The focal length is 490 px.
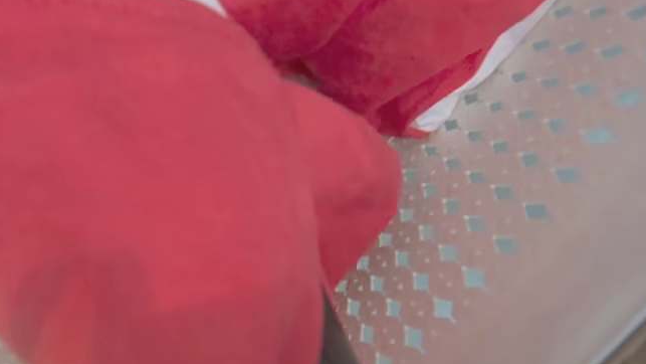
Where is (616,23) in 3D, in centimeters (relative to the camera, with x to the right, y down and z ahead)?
(6.9, -3.7, 12.4)

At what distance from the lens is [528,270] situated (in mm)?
112

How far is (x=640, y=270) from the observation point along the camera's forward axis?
9.3 centimetres

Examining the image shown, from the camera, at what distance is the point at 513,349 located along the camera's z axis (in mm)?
104

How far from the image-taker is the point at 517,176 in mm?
127

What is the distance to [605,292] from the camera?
0.315 feet

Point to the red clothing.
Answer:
[77, 164]

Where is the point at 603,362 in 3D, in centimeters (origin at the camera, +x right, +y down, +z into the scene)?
(4.9, 3.2, 8.9)

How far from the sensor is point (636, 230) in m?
0.097

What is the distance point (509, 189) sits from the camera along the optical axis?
5.02 inches

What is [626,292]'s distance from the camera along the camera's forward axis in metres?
0.093

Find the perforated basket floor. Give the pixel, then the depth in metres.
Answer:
(510,193), 0.127 metres
